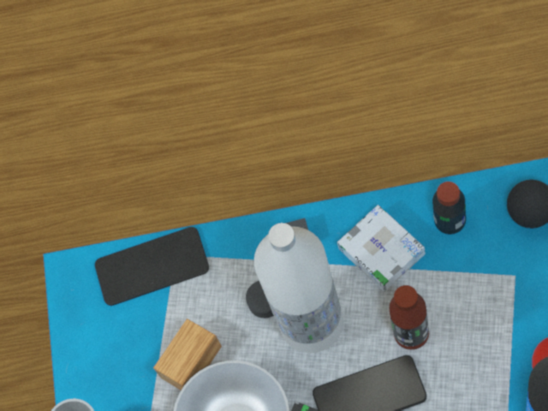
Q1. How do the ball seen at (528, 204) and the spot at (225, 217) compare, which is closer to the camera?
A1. the ball seen at (528, 204)

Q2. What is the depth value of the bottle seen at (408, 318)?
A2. approx. 1.81 m

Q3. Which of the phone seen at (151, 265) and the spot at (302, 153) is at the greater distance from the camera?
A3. the spot at (302, 153)

